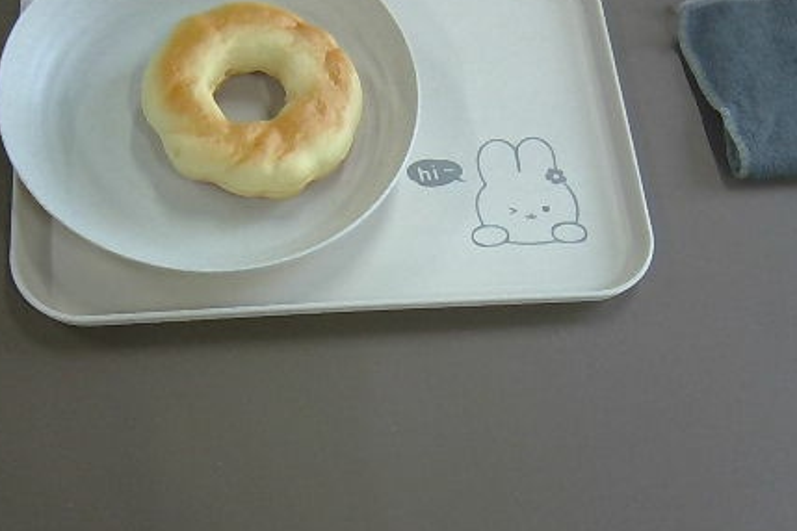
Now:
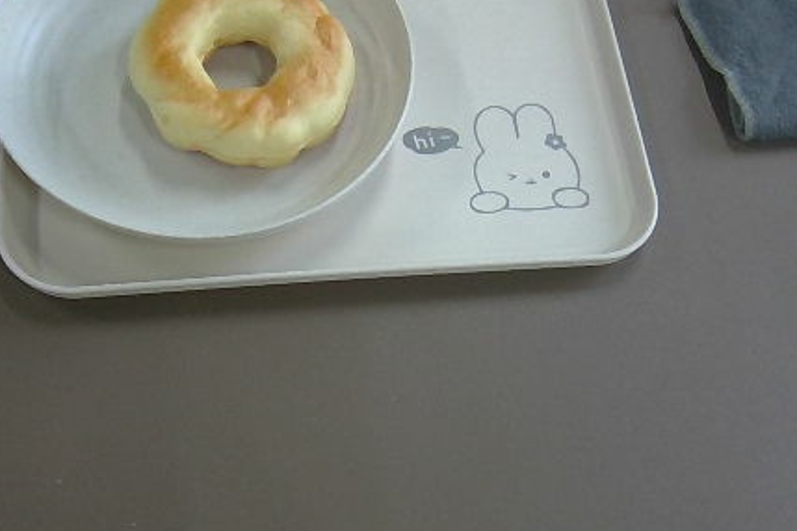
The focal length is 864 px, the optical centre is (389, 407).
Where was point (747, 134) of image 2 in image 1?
[742, 172]
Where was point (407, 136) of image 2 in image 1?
[412, 168]
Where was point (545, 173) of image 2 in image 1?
[545, 207]
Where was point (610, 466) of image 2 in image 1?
[601, 499]
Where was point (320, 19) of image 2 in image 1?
[329, 53]
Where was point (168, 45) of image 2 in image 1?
[180, 77]
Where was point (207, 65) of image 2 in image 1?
[218, 96]
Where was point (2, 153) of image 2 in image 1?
[16, 180]
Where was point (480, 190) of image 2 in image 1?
[481, 223]
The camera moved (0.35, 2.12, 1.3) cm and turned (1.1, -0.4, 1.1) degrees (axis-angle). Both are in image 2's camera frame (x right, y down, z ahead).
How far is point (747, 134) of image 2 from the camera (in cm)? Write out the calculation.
Same point in image 1: (742, 172)
Lens distortion: small
Corrected for the turn = (742, 172) rotated by (-1.1, 0.4, -1.1) degrees = (743, 182)
Disparity in y = 182 - 134 = 48 px
Pixels from centre = 182 - 407 = -225 px
Depth = (focal length * move down - pixels from centre * move ahead) / disparity = (864 * 2.12 - (-225) * 1.3) / 48 = (1831.68 - (-292.5)) / 48 = 2124.18 / 48 = 44.3 cm
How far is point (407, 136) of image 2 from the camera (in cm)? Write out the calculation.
Same point in image 1: (412, 168)
Lens distortion: small
Corrected for the turn = (412, 168) rotated by (-1.1, 0.4, -1.1) degrees = (413, 185)
Disparity in y = 185 - 136 = 49 px
Pixels from centre = 185 - 407 = -222 px
Depth = (focal length * move down - pixels from centre * move ahead) / disparity = (864 * 2.12 - (-222) * 1.3) / 49 = (1831.68 - (-288.6)) / 49 = 2120.28 / 49 = 43.3 cm
